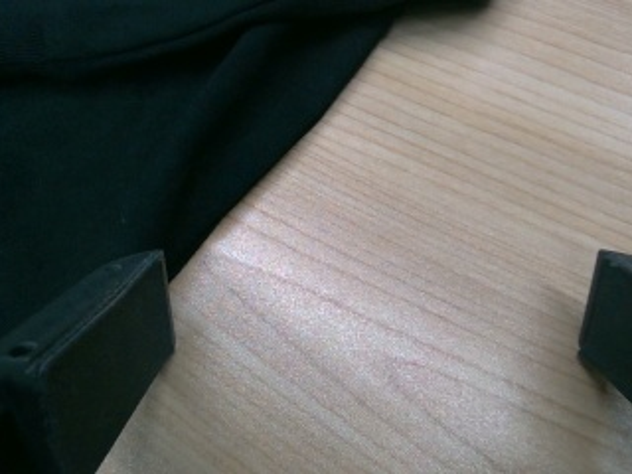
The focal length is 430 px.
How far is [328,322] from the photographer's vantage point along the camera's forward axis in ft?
0.328

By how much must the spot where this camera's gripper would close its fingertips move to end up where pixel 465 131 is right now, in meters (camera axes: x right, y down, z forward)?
(0.029, -0.037, 0.011)

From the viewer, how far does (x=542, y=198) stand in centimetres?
11.2

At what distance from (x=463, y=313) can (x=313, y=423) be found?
0.042 meters

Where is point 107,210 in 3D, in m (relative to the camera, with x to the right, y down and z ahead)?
(-0.054, -0.007, 0.114)

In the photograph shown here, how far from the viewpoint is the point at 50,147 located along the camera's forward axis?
0.404ft

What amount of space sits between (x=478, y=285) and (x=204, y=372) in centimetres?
6.7

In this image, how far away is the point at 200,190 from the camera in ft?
0.372

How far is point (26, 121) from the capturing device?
0.414 feet

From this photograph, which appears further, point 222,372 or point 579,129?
point 579,129

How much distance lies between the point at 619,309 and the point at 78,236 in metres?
0.121

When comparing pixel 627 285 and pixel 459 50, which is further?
pixel 459 50

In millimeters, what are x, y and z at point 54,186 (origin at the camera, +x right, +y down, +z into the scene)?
(-70, -14, 118)

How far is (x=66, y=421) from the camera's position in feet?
0.190

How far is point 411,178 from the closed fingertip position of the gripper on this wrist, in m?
0.026

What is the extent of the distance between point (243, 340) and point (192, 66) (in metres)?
0.084

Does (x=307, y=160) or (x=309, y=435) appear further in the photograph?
(x=307, y=160)

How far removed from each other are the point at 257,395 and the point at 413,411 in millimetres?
34

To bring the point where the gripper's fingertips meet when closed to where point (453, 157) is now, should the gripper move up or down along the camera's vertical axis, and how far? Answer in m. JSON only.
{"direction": "up", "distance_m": 0.029}

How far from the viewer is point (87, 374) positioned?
6.2cm

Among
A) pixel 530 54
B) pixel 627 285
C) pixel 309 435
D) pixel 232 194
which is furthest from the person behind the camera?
pixel 530 54

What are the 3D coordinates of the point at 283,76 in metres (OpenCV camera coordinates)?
(-0.009, -0.047, 0.127)

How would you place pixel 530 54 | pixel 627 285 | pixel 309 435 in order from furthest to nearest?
pixel 530 54, pixel 309 435, pixel 627 285

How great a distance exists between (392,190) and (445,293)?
3.1 cm

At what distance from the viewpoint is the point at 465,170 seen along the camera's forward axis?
0.117m

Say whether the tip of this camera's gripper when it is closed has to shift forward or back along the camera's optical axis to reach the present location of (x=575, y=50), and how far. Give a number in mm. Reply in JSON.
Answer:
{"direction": "forward", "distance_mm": 24}

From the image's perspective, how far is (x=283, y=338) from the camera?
9.9 centimetres
